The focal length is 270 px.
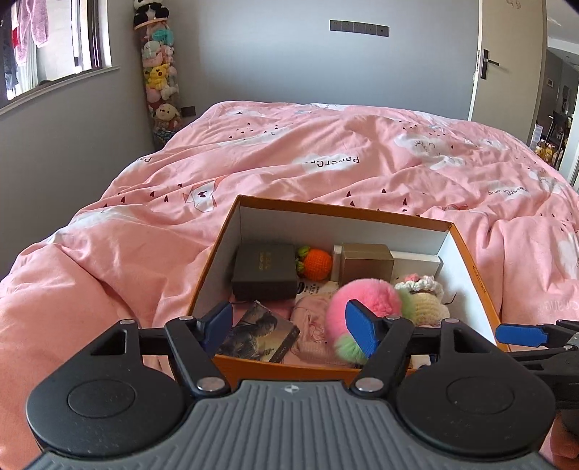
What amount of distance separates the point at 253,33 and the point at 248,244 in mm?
1951

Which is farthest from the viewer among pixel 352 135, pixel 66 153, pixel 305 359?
pixel 66 153

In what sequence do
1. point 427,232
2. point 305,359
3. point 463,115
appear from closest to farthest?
point 305,359, point 427,232, point 463,115

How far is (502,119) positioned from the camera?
5.199 ft

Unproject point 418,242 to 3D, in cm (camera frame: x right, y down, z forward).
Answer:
(18.0, 0.1, 35.0)

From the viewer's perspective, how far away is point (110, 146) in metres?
1.432

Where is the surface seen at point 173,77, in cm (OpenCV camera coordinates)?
(-91.0, -126.8, 166.4)

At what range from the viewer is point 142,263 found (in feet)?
1.044

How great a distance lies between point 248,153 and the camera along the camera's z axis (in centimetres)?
63.7

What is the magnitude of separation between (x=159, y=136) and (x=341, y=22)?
165.2cm

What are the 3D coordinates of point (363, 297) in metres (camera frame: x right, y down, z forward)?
(0.066, 0.051, 0.235)

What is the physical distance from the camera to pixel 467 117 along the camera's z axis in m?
1.701

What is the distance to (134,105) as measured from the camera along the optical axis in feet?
5.198

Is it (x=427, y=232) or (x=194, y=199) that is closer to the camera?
(x=427, y=232)

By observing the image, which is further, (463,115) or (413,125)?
(463,115)

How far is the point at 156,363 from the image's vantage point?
24.8 cm

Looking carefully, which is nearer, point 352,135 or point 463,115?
point 352,135

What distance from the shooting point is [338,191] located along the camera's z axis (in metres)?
0.537

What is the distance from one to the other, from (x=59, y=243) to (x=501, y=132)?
5.824ft

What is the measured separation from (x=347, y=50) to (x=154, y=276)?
6.582 ft

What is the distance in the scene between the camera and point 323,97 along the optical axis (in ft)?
6.034

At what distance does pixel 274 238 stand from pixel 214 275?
0.132 metres

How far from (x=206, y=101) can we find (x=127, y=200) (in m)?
1.790
